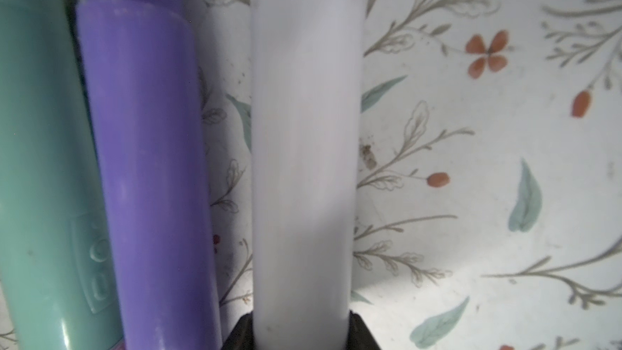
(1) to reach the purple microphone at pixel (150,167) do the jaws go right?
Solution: no
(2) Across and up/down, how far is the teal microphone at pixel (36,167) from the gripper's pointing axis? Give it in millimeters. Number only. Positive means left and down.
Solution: [92, -58]
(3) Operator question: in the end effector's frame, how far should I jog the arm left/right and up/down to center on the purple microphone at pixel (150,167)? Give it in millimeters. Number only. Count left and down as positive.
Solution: [50, -60]
